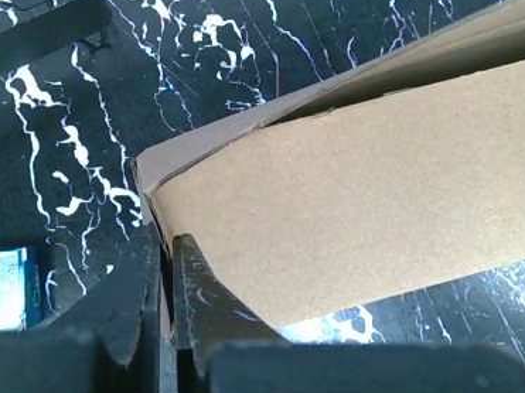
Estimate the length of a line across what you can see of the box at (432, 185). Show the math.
Physical size ~ 7.0 cm
Edge pixels: (379, 58), (469, 274)
Size in pixels = sqrt((469 - 379)**2 + (274 - 58)**2) = 234 px
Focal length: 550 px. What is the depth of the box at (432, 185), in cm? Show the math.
Depth = focal length * physical size / size in pixels = 550 * 7.0 / 234 = 16.5 cm
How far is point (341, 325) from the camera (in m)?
0.34
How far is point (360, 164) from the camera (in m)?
0.17
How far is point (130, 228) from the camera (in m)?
0.35
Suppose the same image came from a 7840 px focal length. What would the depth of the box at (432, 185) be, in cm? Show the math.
Depth = focal length * physical size / size in pixels = 7840 * 7.0 / 234 = 234.5 cm
